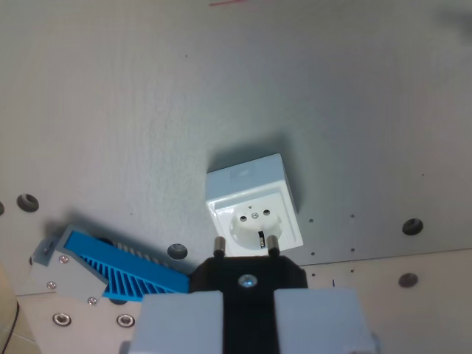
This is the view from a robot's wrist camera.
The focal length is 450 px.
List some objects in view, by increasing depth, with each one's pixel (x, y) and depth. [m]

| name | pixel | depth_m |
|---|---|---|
| white power socket | [248, 203] | 0.325 |
| blue ribbed plastic part | [130, 276] | 0.372 |

